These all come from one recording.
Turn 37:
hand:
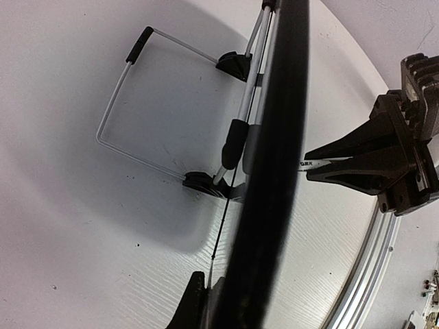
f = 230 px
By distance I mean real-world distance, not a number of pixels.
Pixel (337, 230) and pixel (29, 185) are 402 mm apart.
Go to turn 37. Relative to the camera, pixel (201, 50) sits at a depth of 285 mm.
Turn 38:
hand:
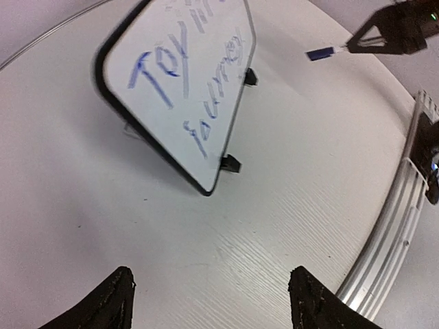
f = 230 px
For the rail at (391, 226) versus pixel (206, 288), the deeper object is the rail at (391, 226).
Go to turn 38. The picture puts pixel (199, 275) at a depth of 267 mm.
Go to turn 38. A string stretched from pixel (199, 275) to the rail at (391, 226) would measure 337 mm.
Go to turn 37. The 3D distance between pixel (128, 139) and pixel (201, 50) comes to 153 mm.
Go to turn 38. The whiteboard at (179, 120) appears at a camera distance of 188 mm.
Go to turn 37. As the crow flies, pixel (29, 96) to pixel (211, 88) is 214 mm.
